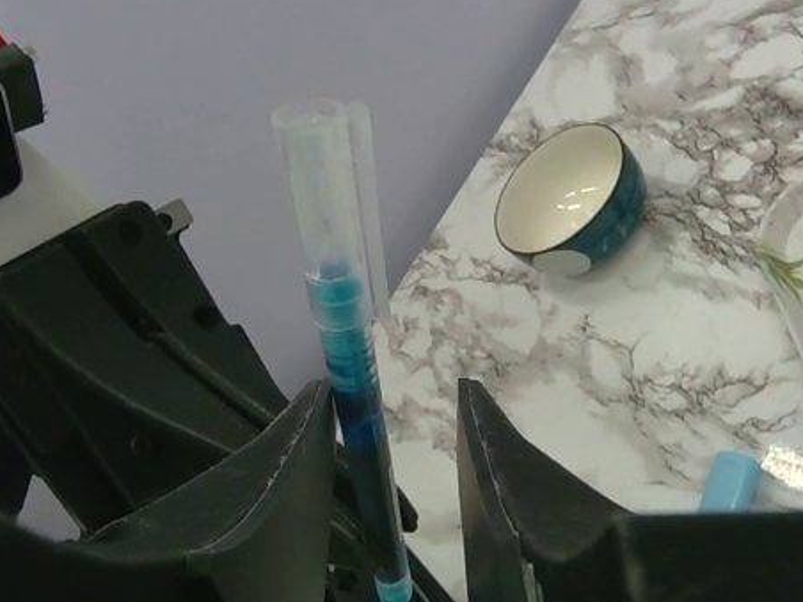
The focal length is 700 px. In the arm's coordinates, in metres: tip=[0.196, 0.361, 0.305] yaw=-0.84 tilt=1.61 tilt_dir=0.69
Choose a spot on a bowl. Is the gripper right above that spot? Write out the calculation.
Bowl: at (572, 199)
Going straight down, the gripper lands at: (397, 397)
Offset right in the image ≈ -0.055 m, ignoring height (the point only appears right of the landing spot because of the viewpoint)
Offset up in the image ≈ 0.340 m
Image right, in the arm's axes = (cos(yaw), sin(yaw)) = (cos(-0.84), sin(-0.84)) = (0.667, -0.745)
Image up, in the arm's axes = (-sin(yaw), cos(yaw)) = (0.745, 0.667)
Move = offset right * image right + offset up * image up = -0.055 * (0.667, -0.745) + 0.340 * (0.745, 0.667) = (0.217, 0.268) m
Target = tip + move = (0.196, 0.361) + (0.217, 0.268) = (0.413, 0.629) m
Distance to move = sqrt(0.217^2 + 0.268^2) = 0.345 m
Lined up (within 0.02 m)? 0.345 >= 0.02, so no
